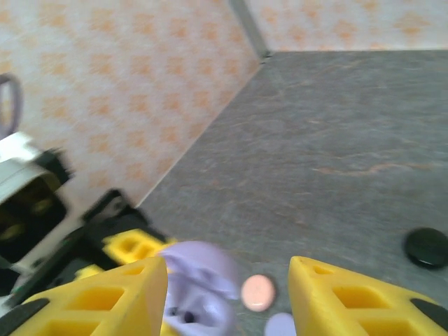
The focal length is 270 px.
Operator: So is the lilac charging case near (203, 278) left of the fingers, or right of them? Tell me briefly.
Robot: Left, as far as I can tell.
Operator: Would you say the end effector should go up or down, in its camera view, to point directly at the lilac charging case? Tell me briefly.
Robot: Down in the wrist-cam view.
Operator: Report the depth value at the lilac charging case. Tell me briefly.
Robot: 0.136m from the camera.
